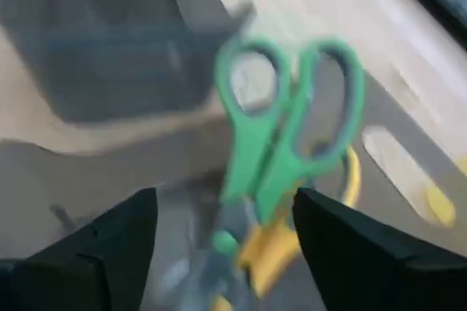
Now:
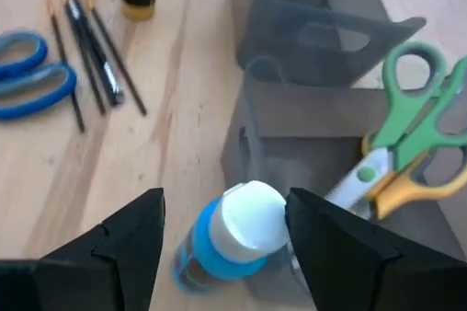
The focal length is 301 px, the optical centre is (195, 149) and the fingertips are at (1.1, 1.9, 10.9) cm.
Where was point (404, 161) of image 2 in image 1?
[268, 209]
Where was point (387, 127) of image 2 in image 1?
[237, 166]
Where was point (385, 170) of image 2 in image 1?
[251, 226]
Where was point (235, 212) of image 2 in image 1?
out of view
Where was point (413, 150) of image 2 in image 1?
[274, 192]
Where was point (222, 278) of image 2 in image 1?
out of view
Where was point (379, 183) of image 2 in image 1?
[248, 245]
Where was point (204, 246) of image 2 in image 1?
out of view
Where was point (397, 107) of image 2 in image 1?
[242, 134]
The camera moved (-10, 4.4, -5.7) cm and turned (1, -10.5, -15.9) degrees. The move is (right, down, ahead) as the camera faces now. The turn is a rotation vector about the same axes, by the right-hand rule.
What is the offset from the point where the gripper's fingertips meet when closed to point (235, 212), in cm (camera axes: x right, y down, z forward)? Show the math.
In image 1: out of view, so can't triangulate
Estimated depth ≈ 10.5 cm
Right of the camera = (x − centre x) × depth / focal length = (235 − 195) × 10.5 / 301 = 1.4 cm
Down from the camera = (y − centre y) × depth / focal length = (212 − 149) × 10.5 / 301 = 2.2 cm
Offset = (right, down, depth) − fingertips = (1.4, 2.2, 10.5) − (1.1, 1.9, 10.9) = (0.3, 0.3, -0.4) cm
If I closed now, would that point be between the fingertips? yes
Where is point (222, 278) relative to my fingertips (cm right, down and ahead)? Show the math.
In image 1: out of view, so can't triangulate
Estimated depth ≈ 12.5 cm
Right of the camera = (x − centre x) × depth / focal length = (222 − 195) × 12.5 / 301 = 1.1 cm
Down from the camera = (y − centre y) × depth / focal length = (278 − 149) × 12.5 / 301 = 5.4 cm
Offset = (right, down, depth) − fingertips = (1.1, 5.4, 12.5) − (1.1, 1.9, 10.9) = (0.0, 3.5, 1.6) cm
If I closed now, would that point be between the fingertips? no
